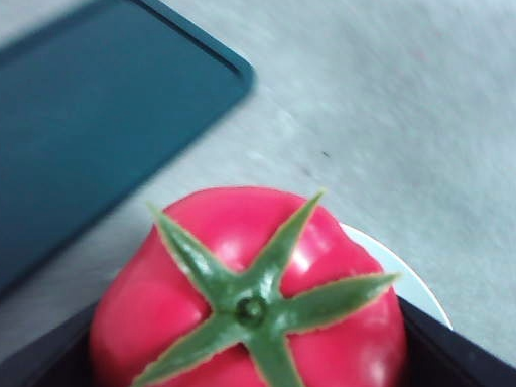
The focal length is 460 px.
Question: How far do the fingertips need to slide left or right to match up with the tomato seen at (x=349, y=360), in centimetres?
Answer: right by 2.0

